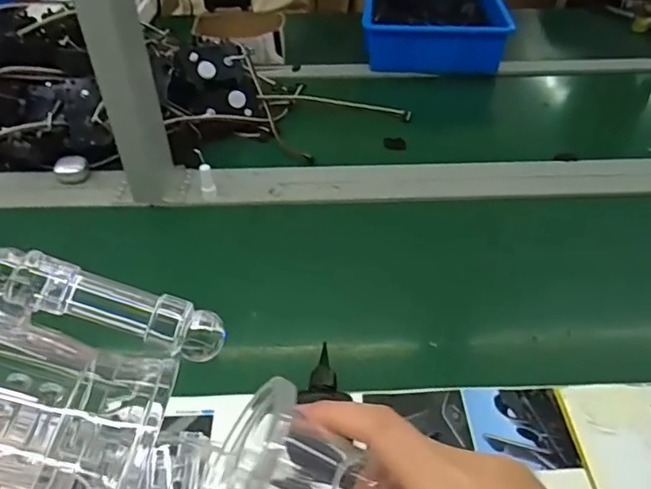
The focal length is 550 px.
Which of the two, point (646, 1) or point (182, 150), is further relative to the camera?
point (646, 1)

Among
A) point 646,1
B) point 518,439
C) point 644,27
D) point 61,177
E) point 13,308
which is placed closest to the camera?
point 13,308

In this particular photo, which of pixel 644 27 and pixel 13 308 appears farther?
pixel 644 27

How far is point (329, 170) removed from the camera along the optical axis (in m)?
0.767

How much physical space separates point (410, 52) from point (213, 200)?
50.9cm

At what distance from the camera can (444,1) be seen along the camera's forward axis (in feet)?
4.097

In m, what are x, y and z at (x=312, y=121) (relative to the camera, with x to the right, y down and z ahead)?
(-0.022, -0.208, 0.917)

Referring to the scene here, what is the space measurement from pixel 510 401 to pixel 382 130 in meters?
0.528

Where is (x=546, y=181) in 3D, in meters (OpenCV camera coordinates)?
(0.323, -0.092, 0.791)

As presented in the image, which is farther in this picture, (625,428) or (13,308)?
(625,428)

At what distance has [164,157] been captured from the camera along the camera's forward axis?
2.522 ft

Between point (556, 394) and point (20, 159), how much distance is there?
0.796 meters

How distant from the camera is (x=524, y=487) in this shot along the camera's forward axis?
214mm

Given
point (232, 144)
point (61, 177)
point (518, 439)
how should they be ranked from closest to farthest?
point (518, 439) → point (61, 177) → point (232, 144)

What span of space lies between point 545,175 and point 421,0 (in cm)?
63.2

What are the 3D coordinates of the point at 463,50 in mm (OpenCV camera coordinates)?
(260, -366, 1021)

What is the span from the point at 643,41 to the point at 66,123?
4.072 ft

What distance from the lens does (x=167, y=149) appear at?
0.769 m

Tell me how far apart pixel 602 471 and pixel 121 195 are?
0.642 metres

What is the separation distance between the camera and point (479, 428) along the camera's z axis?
19.30 inches

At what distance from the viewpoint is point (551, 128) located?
63.11 inches

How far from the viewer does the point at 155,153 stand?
2.447 ft

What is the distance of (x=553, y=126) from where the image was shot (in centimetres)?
160.2
